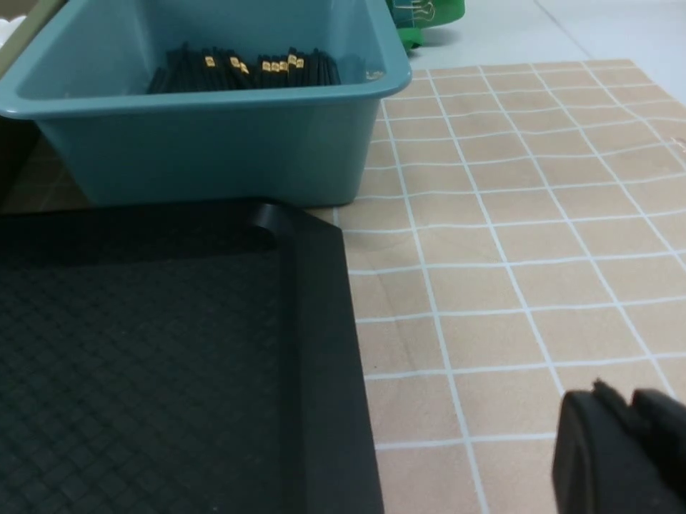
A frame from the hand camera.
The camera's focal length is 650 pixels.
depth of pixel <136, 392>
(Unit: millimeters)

300 millimeters

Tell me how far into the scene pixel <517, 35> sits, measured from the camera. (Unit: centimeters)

67 centimeters

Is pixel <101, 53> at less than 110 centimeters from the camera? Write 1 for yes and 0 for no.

1

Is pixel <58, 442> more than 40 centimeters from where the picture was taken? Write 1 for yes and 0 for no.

0

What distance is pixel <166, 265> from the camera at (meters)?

0.38 meters

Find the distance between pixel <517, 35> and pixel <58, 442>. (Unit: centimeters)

58 centimeters

